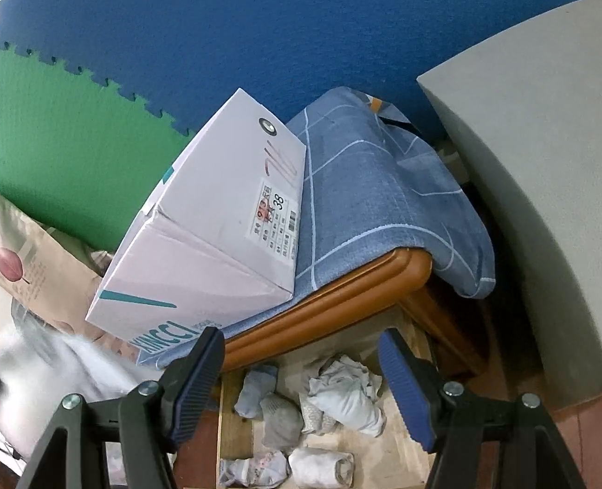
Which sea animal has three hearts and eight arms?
An octopus
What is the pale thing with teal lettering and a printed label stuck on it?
A cardboard box
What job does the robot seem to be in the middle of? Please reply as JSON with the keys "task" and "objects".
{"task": "putting away or taking out folded cloth items in an open drawer", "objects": ["drawer", "folded cloth items"]}
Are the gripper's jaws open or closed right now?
The gripper is open, with a wide gap between its two jaws.
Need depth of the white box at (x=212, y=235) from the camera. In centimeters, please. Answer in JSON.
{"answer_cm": 17.3}
